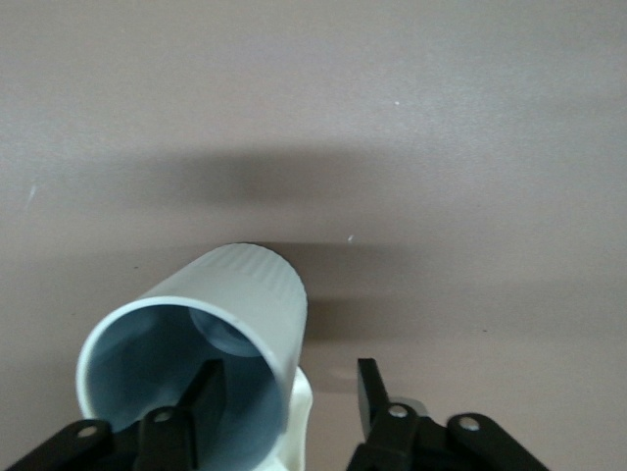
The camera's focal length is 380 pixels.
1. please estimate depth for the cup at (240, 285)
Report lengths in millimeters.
about 165 mm
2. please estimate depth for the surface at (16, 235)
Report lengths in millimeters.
about 238 mm
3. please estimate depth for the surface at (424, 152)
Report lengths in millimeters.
about 206 mm
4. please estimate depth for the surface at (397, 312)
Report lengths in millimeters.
about 228 mm
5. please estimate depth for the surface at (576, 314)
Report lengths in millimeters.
about 218 mm
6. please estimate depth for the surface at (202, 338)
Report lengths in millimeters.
about 230 mm
